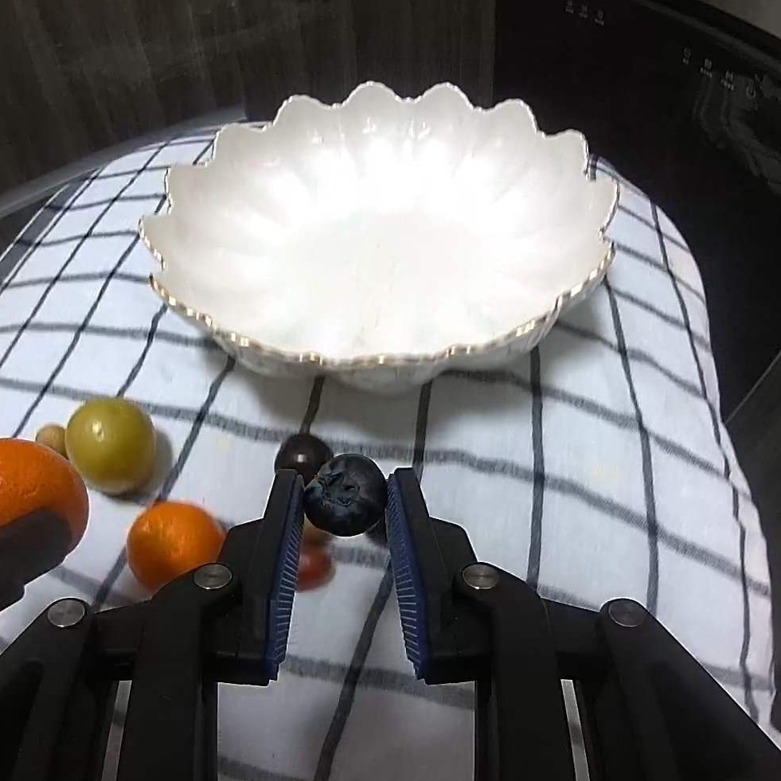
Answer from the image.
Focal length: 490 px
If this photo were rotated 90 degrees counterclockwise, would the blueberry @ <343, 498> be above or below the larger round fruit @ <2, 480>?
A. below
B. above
B
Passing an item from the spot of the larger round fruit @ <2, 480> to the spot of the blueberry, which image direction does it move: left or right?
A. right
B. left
A
